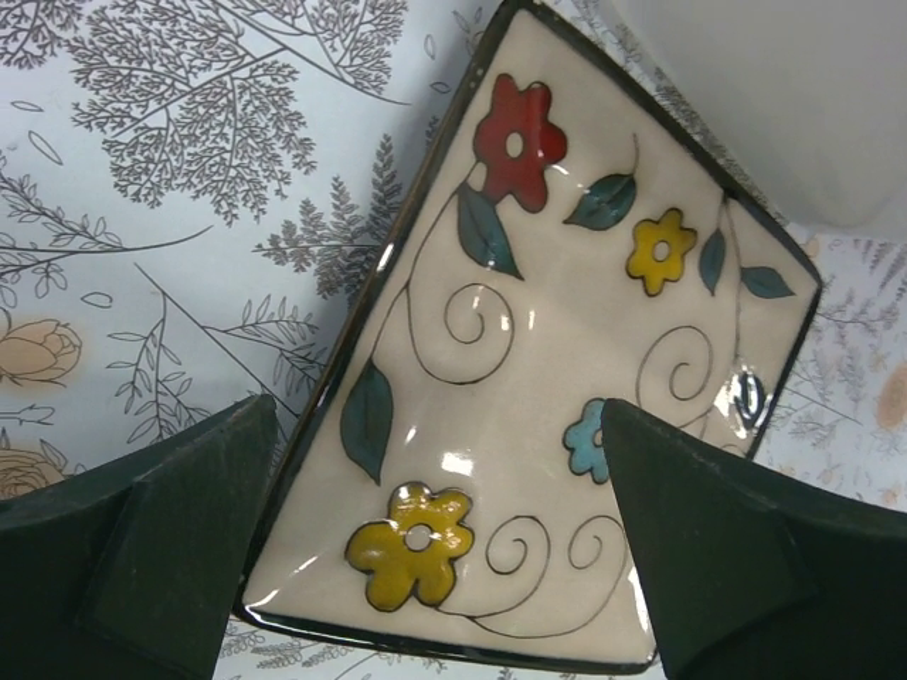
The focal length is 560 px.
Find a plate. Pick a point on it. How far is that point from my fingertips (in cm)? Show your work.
Where the fingertips would meet: pixel (437, 412), depth ≈ 14.9 cm
Plate: pixel (574, 262), depth ≈ 20.5 cm
Ahead = object depth − fingertip depth = 20.5 − 14.9 = 5.6 cm
Right of the fingertips ≈ 5.0 cm
Down from the fingertips ≈ -4.8 cm
Distance = √(ahead² + right² + down²) = √(5.6² + 5.0² + (-4.8)²) = 8.9 cm
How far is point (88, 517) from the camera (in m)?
0.072
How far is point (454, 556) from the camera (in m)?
0.204
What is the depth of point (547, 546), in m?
0.227
